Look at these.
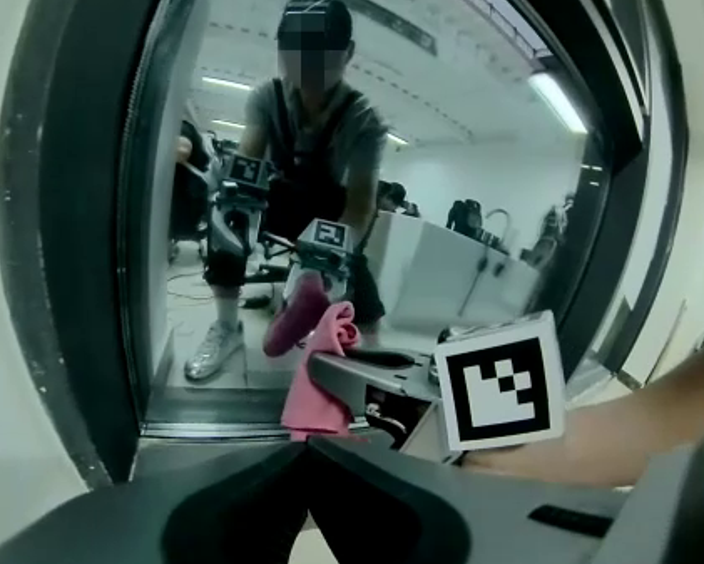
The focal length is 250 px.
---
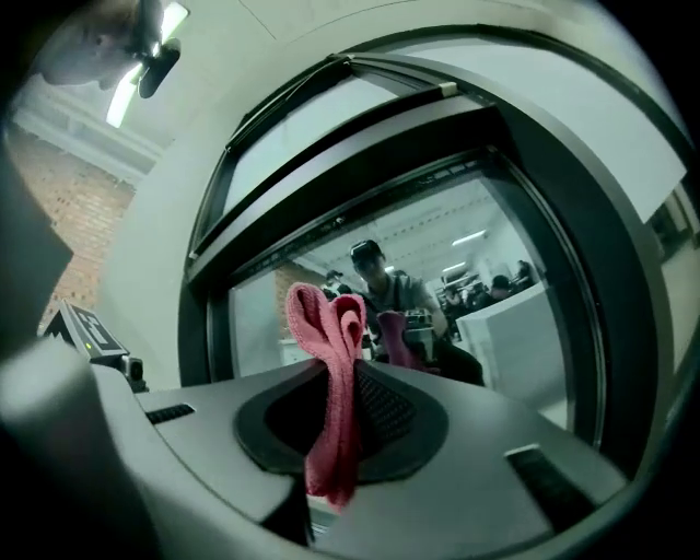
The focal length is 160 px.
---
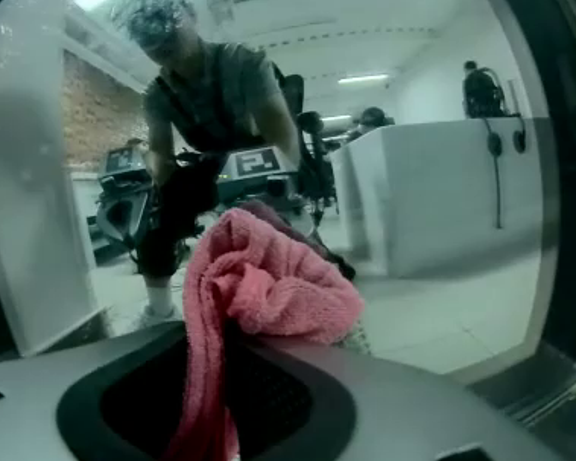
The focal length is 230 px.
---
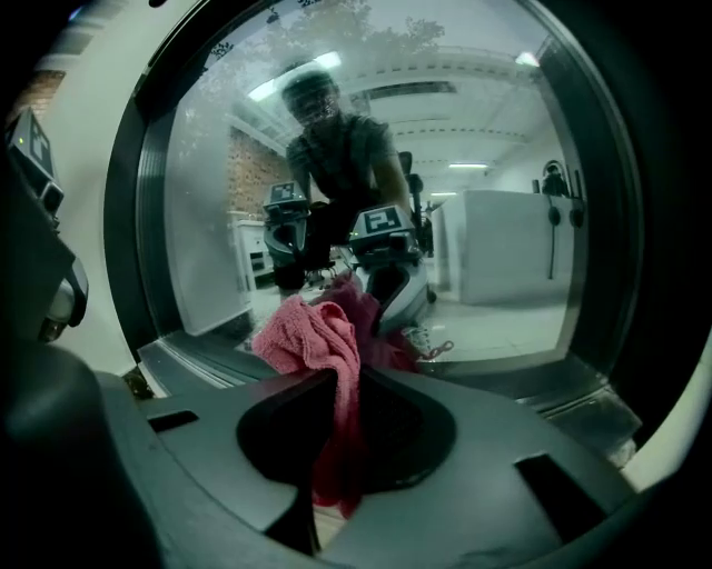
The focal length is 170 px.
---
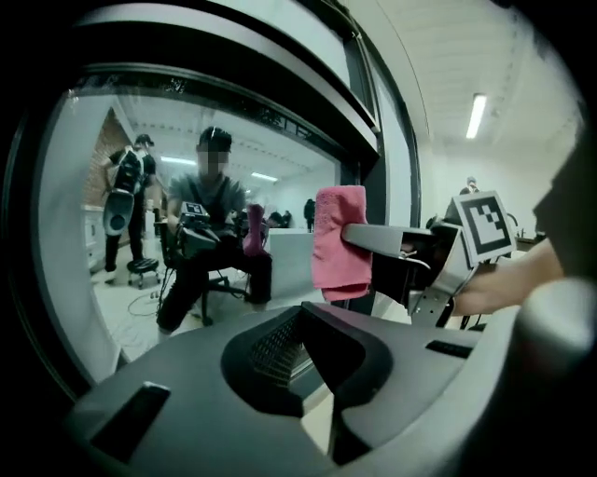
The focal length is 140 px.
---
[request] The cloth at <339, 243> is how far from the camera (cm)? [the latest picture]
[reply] 16.2 centimeters
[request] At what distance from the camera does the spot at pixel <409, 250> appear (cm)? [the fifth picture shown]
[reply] 11.6 centimeters
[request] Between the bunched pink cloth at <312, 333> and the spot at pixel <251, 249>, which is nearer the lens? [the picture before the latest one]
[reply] the bunched pink cloth at <312, 333>
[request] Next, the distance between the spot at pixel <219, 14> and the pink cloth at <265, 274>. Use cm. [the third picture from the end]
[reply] 335.2 centimeters
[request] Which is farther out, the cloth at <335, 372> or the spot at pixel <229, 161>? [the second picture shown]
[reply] the spot at pixel <229, 161>
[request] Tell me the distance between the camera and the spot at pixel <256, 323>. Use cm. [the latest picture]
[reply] 7.0 centimeters
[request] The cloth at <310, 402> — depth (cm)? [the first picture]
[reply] 21.2 centimeters
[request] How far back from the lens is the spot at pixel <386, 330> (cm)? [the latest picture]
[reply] 5.6 centimeters
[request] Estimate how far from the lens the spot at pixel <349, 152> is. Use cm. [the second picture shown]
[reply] 22.5 centimeters
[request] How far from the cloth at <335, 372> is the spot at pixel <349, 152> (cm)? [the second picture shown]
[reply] 29.0 centimeters
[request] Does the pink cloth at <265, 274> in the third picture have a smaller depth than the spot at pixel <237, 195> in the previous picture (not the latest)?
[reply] yes
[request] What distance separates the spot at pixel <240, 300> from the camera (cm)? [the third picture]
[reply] 9.4 centimeters
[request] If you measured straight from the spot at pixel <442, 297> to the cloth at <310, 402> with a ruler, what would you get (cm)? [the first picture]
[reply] 130.5 centimeters
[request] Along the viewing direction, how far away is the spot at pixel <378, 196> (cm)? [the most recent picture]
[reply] 44.9 centimeters
